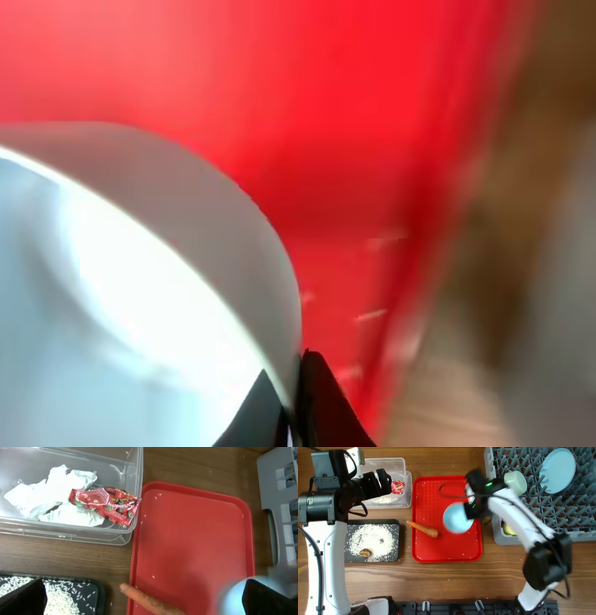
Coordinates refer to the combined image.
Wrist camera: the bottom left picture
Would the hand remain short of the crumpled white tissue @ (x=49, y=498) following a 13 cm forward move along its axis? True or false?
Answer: True.
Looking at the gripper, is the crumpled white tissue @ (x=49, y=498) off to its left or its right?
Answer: Left.
